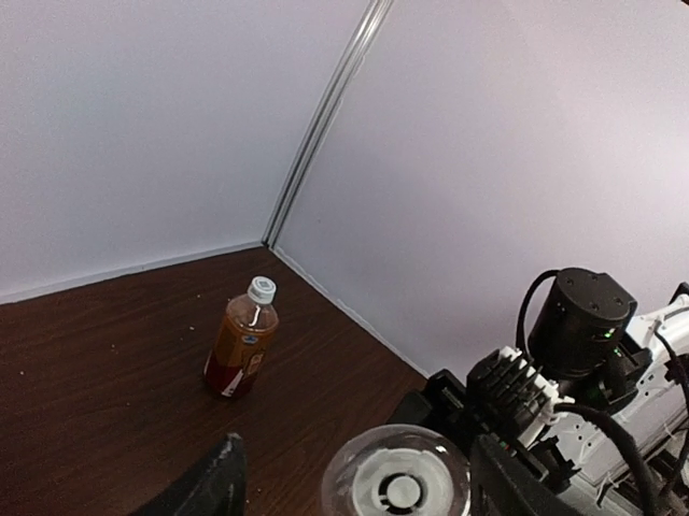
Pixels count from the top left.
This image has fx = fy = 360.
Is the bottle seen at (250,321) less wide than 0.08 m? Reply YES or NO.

YES

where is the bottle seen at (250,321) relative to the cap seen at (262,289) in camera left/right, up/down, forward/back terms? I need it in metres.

left: 0.017 m / down: 0.039 m / forward: 0.008 m

